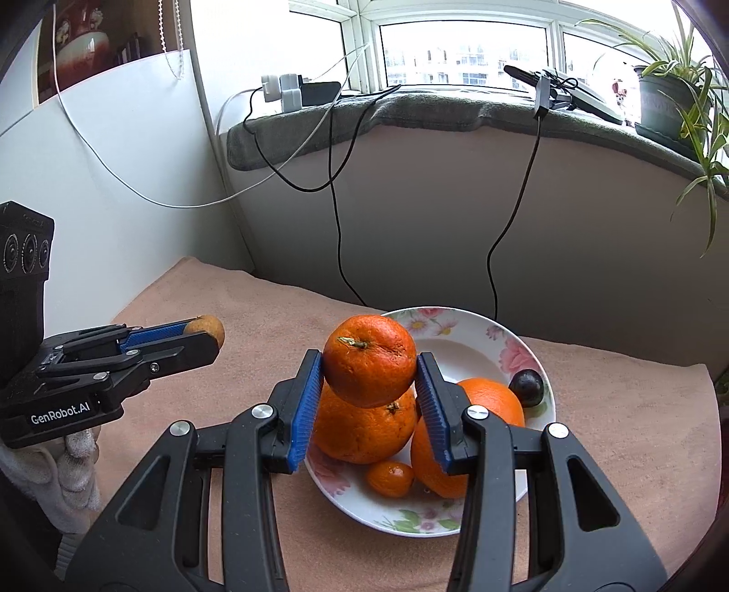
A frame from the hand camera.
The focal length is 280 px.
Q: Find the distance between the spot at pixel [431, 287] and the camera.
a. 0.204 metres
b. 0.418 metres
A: b.
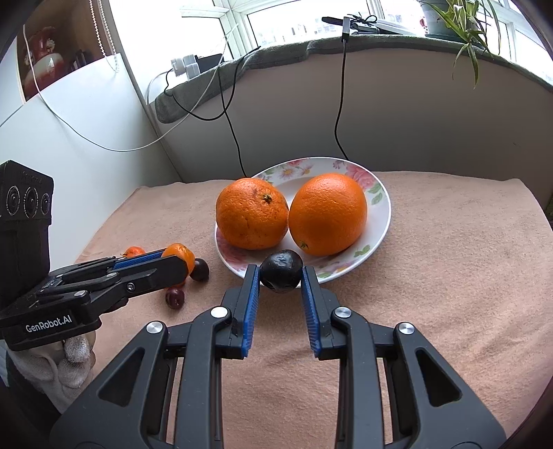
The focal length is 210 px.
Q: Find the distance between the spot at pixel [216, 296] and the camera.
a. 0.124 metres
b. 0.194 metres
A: b.
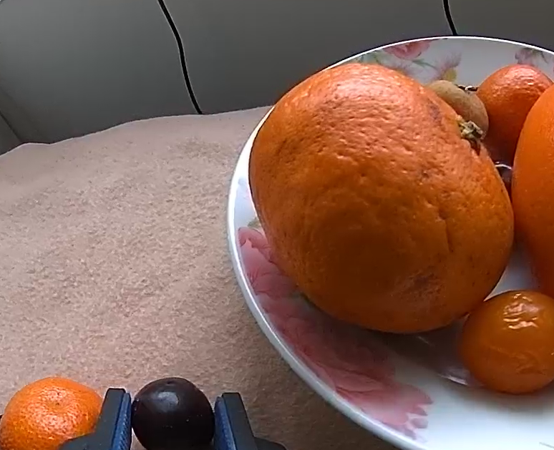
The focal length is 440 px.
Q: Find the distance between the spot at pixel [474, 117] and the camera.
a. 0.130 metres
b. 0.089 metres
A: a.
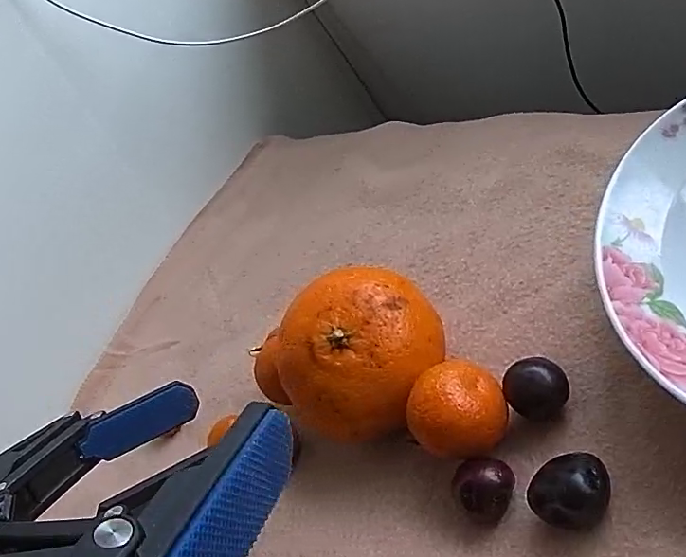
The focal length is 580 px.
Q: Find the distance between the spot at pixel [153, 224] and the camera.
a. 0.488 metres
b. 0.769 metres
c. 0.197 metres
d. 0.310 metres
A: a.
